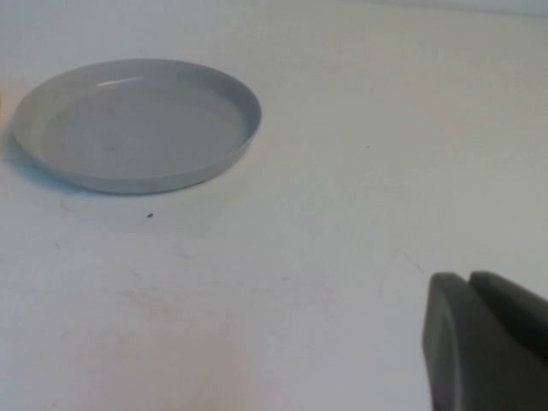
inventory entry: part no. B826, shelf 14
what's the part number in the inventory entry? the part number is B826.
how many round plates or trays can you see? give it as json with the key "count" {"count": 1}
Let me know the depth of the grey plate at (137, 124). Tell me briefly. Approximately 44 cm.
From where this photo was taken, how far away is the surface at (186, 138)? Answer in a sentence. It's 43 cm away.
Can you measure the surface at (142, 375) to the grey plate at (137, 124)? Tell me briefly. Best guess: 24 cm.
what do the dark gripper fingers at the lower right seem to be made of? they look like they're made of dark plastic or rubber.
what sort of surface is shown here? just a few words a pale, slightly marked tabletop
